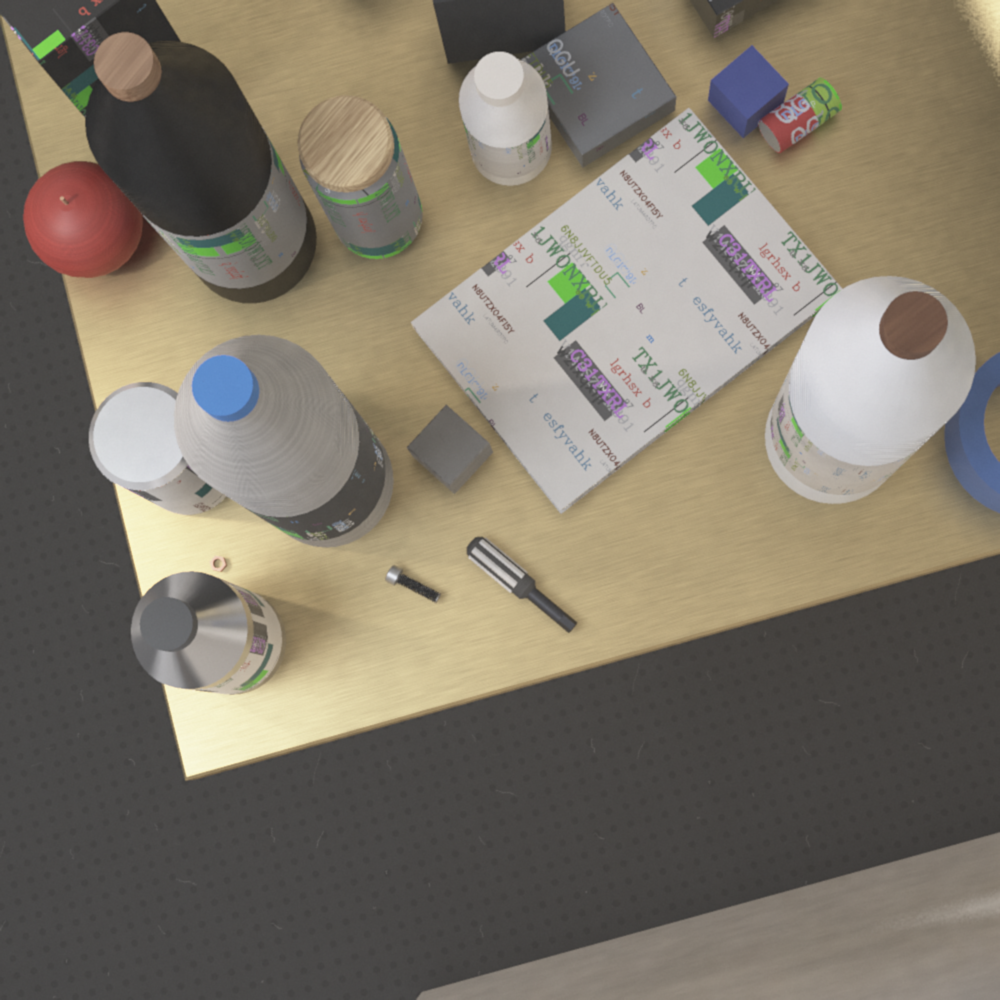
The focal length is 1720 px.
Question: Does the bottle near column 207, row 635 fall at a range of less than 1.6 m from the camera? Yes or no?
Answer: yes

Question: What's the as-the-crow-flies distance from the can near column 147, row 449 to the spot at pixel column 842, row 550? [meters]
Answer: 0.445 m

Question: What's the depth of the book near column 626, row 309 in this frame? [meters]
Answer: 1.125 m

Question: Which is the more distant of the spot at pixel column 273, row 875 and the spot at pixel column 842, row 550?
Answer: the spot at pixel column 273, row 875

